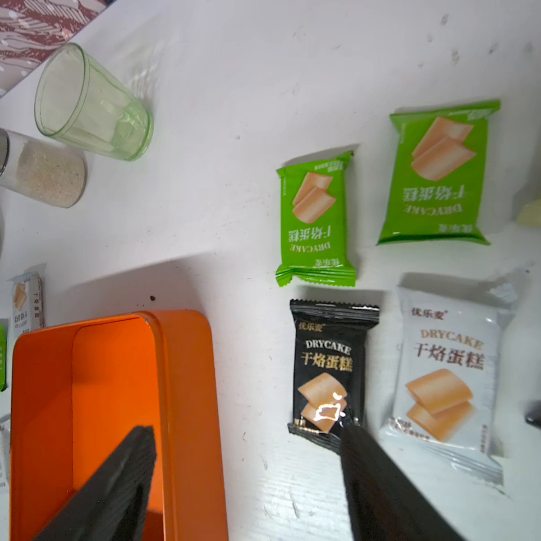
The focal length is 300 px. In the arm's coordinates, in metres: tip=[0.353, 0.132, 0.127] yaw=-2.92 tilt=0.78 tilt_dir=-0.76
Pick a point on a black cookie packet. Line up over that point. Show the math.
Black cookie packet: at (332, 325)
Spot straight below the gripper: (326, 383)
Error right in the image: about 0.004 m
Error up in the image: about 0.033 m
Image right, in the arm's axes = (cos(yaw), sin(yaw)) = (cos(-2.92), sin(-2.92)) = (-0.976, -0.220)
Image up, in the arm's axes = (-sin(yaw), cos(yaw)) = (0.220, -0.976)
Move = error right * image right + error up * image up = 0.004 * (-0.976, -0.220) + 0.033 * (0.220, -0.976) = (0.003, -0.033) m
Goal = tip + move = (0.353, 0.132) + (0.003, -0.033) = (0.356, 0.099) m
Length of the move = sqrt(0.003^2 + (-0.033)^2) = 0.033 m
Lined up to begin with (within 0.02 m)? 0.033 >= 0.02, so no
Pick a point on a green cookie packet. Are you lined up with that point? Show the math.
Green cookie packet: at (437, 186)
Spot straight below the gripper: (326, 383)
Error right in the image: about 0.064 m
Error up in the image: about 0.103 m
Image right, in the arm's axes = (cos(yaw), sin(yaw)) = (cos(-2.92), sin(-2.92)) = (-0.976, -0.220)
Image up, in the arm's axes = (-sin(yaw), cos(yaw)) = (0.220, -0.976)
Move = error right * image right + error up * image up = 0.064 * (-0.976, -0.220) + 0.103 * (0.220, -0.976) = (-0.040, -0.115) m
Goal = tip + move = (0.353, 0.132) + (-0.040, -0.115) = (0.313, 0.017) m
Length of the move = sqrt((-0.040)^2 + (-0.115)^2) = 0.122 m
Lined up (within 0.02 m)? 0.122 >= 0.02, so no
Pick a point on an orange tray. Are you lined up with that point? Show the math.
Orange tray: at (109, 374)
Spot straight below the gripper: (326, 383)
Error right in the image: about -0.213 m
Error up in the image: about -0.014 m, ignoring height (the point only appears above the landing spot because of the viewpoint)
Image right, in the arm's axes = (cos(yaw), sin(yaw)) = (cos(-2.92), sin(-2.92)) = (-0.976, -0.220)
Image up, in the arm's axes = (-sin(yaw), cos(yaw)) = (0.220, -0.976)
Move = error right * image right + error up * image up = -0.213 * (-0.976, -0.220) + (-0.014) * (0.220, -0.976) = (0.205, 0.061) m
Goal = tip + move = (0.353, 0.132) + (0.205, 0.061) = (0.558, 0.193) m
Length of the move = sqrt(0.205^2 + 0.061^2) = 0.214 m
Lined up (within 0.02 m)? 0.214 >= 0.02, so no
